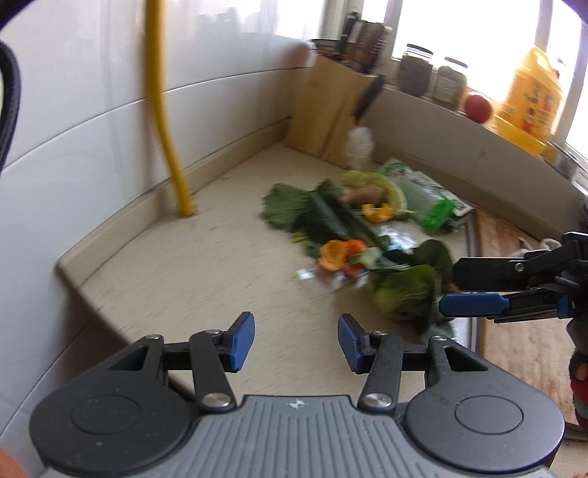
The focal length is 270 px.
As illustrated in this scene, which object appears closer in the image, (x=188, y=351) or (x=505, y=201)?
(x=188, y=351)

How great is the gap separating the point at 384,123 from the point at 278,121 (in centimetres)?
23.1

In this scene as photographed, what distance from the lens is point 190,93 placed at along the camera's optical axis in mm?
311

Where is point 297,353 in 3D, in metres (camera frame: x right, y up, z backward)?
(0.002, -0.090, -0.238)

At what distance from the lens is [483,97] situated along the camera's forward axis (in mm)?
399

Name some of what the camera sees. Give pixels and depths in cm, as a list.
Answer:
- yellow hose (161, 110): 26.5 cm

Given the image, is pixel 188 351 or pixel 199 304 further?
pixel 199 304

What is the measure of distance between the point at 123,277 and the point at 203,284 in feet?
0.323

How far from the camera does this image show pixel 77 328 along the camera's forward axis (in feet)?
0.882

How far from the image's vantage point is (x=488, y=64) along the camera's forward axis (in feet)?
1.337

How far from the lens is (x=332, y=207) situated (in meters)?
0.370

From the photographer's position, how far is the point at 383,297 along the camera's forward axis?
0.259 meters

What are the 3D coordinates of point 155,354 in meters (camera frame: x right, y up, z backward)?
(-0.045, -0.032, -0.076)

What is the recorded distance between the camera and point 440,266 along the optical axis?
241mm

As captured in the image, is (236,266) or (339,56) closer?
(236,266)

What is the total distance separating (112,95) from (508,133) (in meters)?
0.657

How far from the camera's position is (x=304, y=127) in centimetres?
50.5

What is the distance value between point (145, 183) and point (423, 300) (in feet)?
1.153
